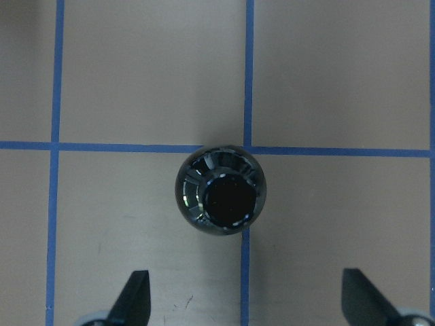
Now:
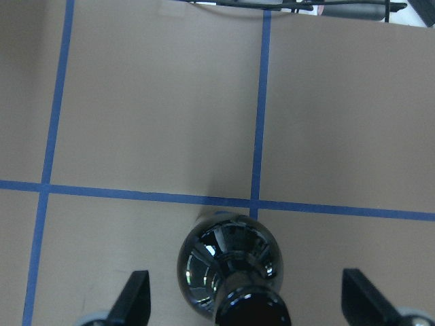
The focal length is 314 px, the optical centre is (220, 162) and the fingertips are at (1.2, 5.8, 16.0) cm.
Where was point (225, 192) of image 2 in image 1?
[220, 140]
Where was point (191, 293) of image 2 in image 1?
[190, 213]
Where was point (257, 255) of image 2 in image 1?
[243, 174]
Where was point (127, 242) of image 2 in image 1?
[134, 191]
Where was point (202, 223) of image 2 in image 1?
[193, 154]
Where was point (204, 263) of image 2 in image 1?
[196, 184]
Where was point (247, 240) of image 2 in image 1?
[235, 162]
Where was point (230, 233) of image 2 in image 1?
[219, 157]
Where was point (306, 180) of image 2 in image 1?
[296, 126]
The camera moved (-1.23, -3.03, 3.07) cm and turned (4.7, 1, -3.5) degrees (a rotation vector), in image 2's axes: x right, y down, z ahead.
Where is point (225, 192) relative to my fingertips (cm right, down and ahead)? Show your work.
In image 1: (220, 140)
Lens distortion: small
With the camera's turn undone = (220, 140) rotated by (-4.7, -1, 3.5) degrees = (215, 166)
Shift in y = 166 - 192 = -26 px
Pixels from centre = 166 - 162 = 4 px
Depth = (focal length * move down - pixels from centre * move ahead) / shift = (314 * (-3.03) - 4 * 3.07) / (-26) = (-951.42 - 12.28) / (-26) = -963.7 / (-26) = 37.1 cm
Right of the camera = (x - centre x) * depth / focal length = (225 - 220) * 37.1 / 314 = 0.6 cm
Down from the camera = (y - centre y) * depth / focal length = (192 - 162) * 37.1 / 314 = 3.5 cm
Offset = (right, down, depth) - fingertips = (0.6, 3.5, 37.1) - (1.2, 5.8, 16.0) = (-0.6, -2.3, 21.1) cm
Between the fingers? no
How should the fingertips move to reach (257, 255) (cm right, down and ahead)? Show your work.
In image 1: (243, 174)
Lens distortion: small
With the camera's turn undone = (243, 174) rotated by (-4.7, -1, 3.5) degrees = (236, 201)
Shift in y = 201 - 255 = -54 px
Pixels from centre = 201 - 162 = 39 px
Depth = (focal length * move down - pixels from centre * move ahead) / shift = (314 * (-3.03) - 39 * 3.07) / (-54) = (-951.42 - 119.73) / (-54) = -1071.15 / (-54) = 19.8 cm
Right of the camera = (x - centre x) * depth / focal length = (257 - 220) * 19.8 / 314 = 2.3 cm
Down from the camera = (y - centre y) * depth / focal length = (255 - 162) * 19.8 / 314 = 5.9 cm
Offset = (right, down, depth) - fingertips = (2.3, 5.9, 19.8) - (1.2, 5.8, 16.0) = (1.1, 0.1, 3.8) cm
Between the fingers? no
